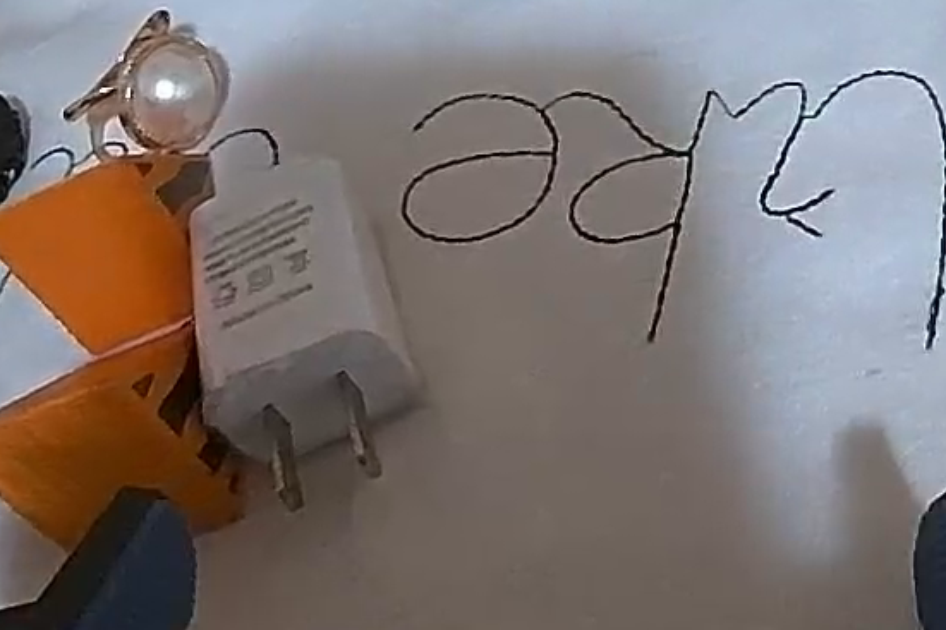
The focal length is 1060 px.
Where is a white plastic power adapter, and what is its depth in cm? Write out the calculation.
Pixel: (292, 301)
Opposite edges: (201, 361), (390, 300)
Apparent size = sqrt((390 - 201)**2 + (361 - 300)**2) = 199 px
Physical size ~ 2.9 cm
Distance = focal length * physical size / apparent size = 1060 * 2.9 / 199 = 15.4 cm
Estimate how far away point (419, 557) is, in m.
0.140
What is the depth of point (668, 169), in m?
0.178
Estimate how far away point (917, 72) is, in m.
0.180
